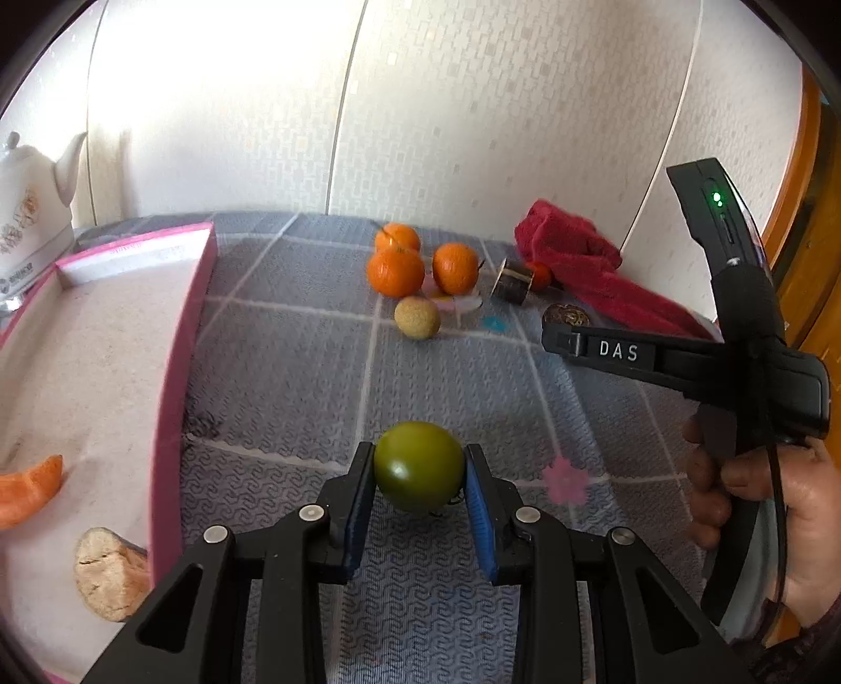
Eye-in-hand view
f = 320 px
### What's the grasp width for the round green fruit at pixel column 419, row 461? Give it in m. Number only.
0.031

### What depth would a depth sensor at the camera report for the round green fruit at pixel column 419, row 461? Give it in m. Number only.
0.101

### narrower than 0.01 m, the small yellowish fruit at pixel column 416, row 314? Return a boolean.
False

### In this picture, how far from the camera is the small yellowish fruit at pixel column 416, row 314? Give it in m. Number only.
0.188

